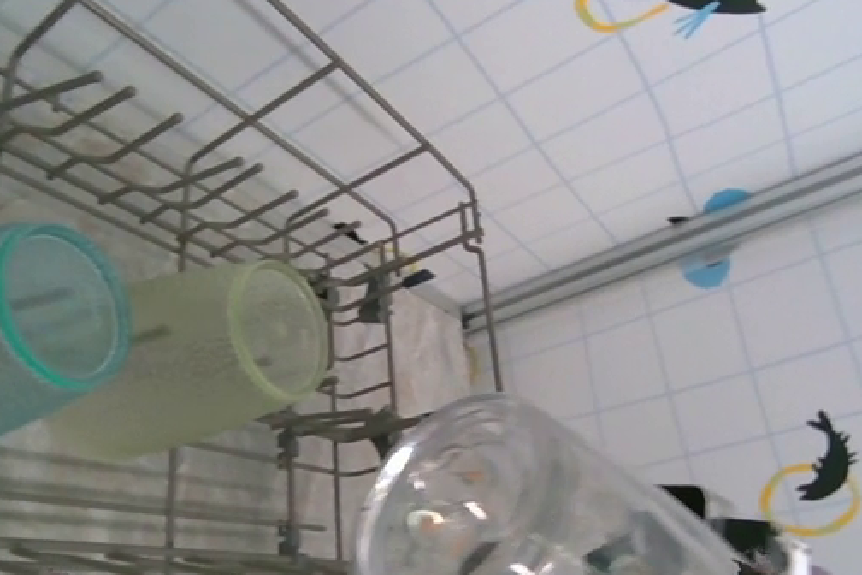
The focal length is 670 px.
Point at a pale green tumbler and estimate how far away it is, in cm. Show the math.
Location: (197, 375)
Endpoints: (163, 275), (203, 438)
Apparent size = √((203 - 163)² + (438 - 275)²) = 168 px
Real size ≈ 6.9 cm
Distance = focal length · real size / apparent size = 670 · 6.9 / 168 = 27.5 cm
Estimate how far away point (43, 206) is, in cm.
37.4
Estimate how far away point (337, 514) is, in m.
0.467
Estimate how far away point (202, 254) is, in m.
0.464
